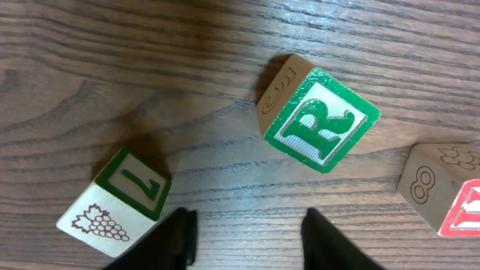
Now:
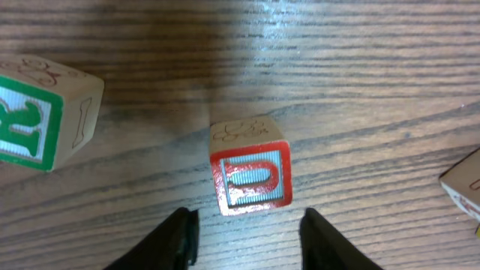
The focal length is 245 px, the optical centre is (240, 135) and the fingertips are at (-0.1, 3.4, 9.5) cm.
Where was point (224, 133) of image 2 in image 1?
[451, 158]
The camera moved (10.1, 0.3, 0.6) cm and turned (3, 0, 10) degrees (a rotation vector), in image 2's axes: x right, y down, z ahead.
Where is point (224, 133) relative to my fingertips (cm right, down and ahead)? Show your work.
Match in image 1: (451, 158)
Lens distortion: small
Without the rotation = (451, 158) rotated by (-3, 0, -10) degrees = (453, 134)
Disparity in x = 453 − 224 = 229 px
Pixels from centre = 453 − 240 = 213 px
Depth = (focal length × move right − pixels from centre × move ahead) / disparity = (245 × 10.1 − 213 × 0.6) / 229 = (2474.5 − 127.8) / 229 = 2346.7 / 229 = 10.2 cm
Right of the camera = (x − centre x) × depth / focal length = (224 − 240) × 10.2 / 245 = -0.7 cm
Down from the camera = (y − centre y) × depth / focal length = (133 − 135) × 10.2 / 245 = -0.1 cm
From the fingertips = (right, down, depth) − fingertips = (-0.7, -0.1, 10.2) − (-0.1, 3.4, 9.5) = (-0.6, -3.5, 0.7) cm
Between the fingers? no
